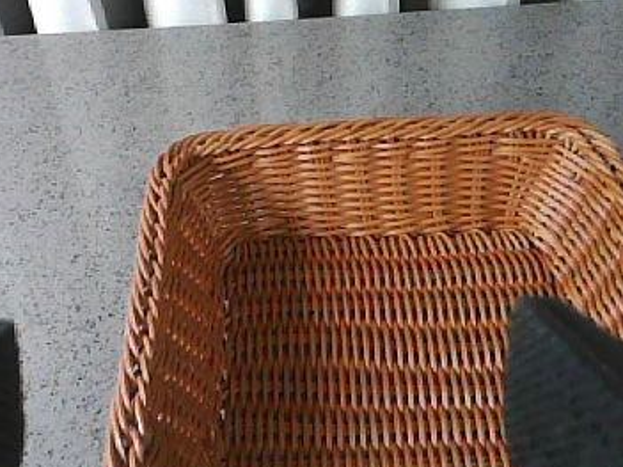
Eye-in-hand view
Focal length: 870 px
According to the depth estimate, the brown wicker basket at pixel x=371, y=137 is 0.47 m from the camera.
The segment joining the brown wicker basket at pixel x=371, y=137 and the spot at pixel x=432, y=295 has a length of 0.09 m.
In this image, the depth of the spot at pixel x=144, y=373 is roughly 0.37 m.
